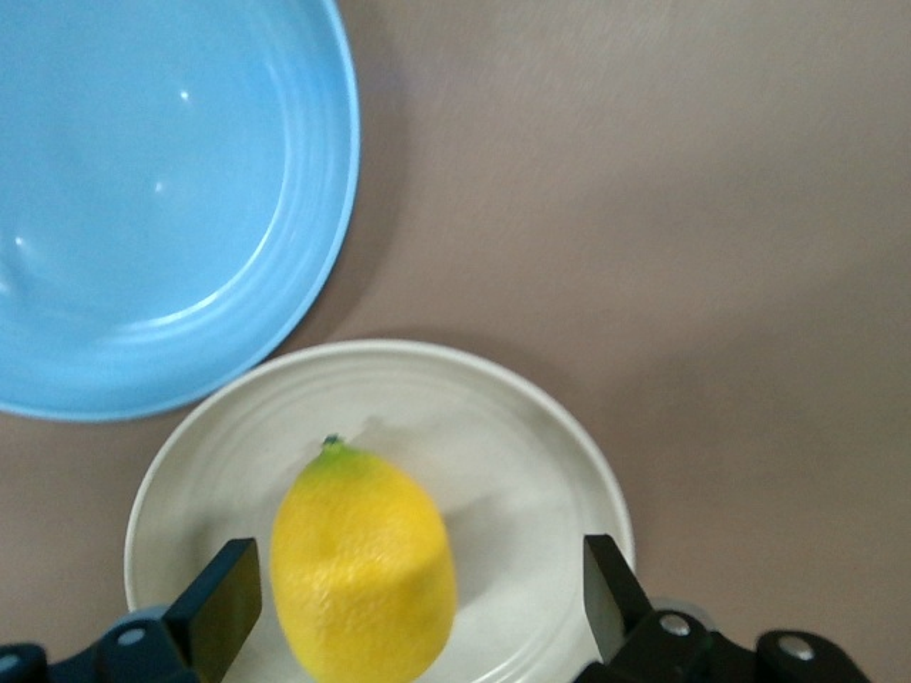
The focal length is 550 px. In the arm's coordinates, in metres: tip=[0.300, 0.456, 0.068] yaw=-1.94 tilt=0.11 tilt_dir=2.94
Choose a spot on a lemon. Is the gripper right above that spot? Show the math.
Lemon: at (362, 572)
Where the gripper would land: (427, 462)
Offset right in the image: about -0.020 m
Offset up in the image: about -0.015 m
Image right, in the arm's axes = (cos(yaw), sin(yaw)) = (cos(-1.94), sin(-1.94)) = (-0.361, -0.933)
Image up, in the arm's axes = (-sin(yaw), cos(yaw)) = (0.933, -0.361)
Move = offset right * image right + offset up * image up = -0.020 * (-0.361, -0.933) + (-0.015) * (0.933, -0.361) = (-0.007, 0.024) m
Goal = tip + move = (0.300, 0.456) + (-0.007, 0.024) = (0.293, 0.480) m
Length of the move = sqrt((-0.007)^2 + 0.024^2) = 0.025 m
Lined up (within 0.02 m)? 0.025 >= 0.02, so no
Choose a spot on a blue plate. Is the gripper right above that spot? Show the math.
Blue plate: at (124, 263)
Where the gripper would land: (427, 462)
Offset right in the image: about -0.113 m
Offset up in the image: about 0.079 m
Image right, in the arm's axes = (cos(yaw), sin(yaw)) = (cos(-1.94), sin(-1.94)) = (-0.361, -0.933)
Image up, in the arm's axes = (-sin(yaw), cos(yaw)) = (0.933, -0.361)
Move = offset right * image right + offset up * image up = -0.113 * (-0.361, -0.933) + 0.079 * (0.933, -0.361) = (0.115, 0.077) m
Goal = tip + move = (0.300, 0.456) + (0.115, 0.077) = (0.415, 0.533) m
Length of the move = sqrt(0.115^2 + 0.077^2) = 0.138 m
Lined up (within 0.02 m)? 0.138 >= 0.02, so no
